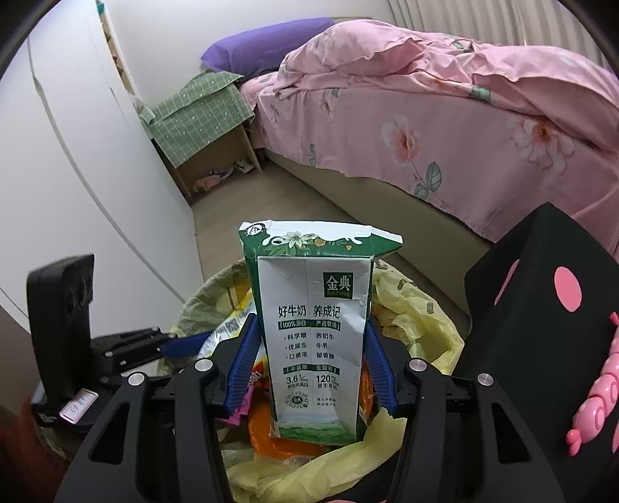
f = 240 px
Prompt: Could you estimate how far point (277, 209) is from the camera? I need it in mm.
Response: It's roughly 1239mm from the lens.

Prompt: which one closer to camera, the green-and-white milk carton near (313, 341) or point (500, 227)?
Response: It's the green-and-white milk carton near (313, 341).

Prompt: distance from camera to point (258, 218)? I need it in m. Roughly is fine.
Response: Around 1.23m.

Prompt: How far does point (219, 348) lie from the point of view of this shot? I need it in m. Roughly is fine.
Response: 0.09m, roughly.

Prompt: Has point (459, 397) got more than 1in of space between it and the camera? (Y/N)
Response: Y.

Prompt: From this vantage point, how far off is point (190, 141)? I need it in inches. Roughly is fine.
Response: Depth: 49in.

